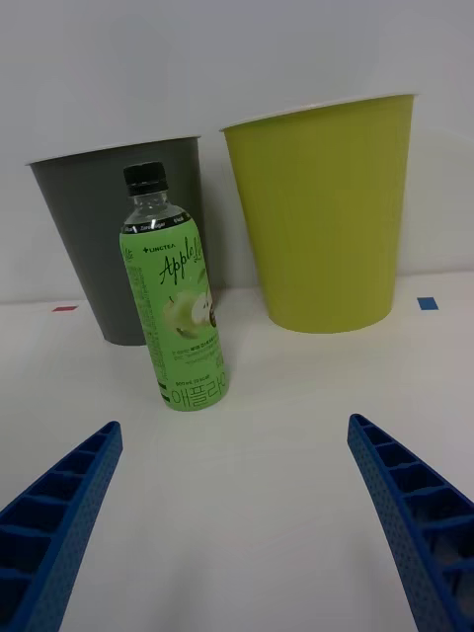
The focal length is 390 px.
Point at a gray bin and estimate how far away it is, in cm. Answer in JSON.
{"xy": [89, 202], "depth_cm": 40.4}
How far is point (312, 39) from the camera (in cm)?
45.5
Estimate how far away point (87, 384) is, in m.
0.423
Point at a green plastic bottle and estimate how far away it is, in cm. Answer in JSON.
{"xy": [163, 258], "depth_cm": 28.6}
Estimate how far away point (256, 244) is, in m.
0.448
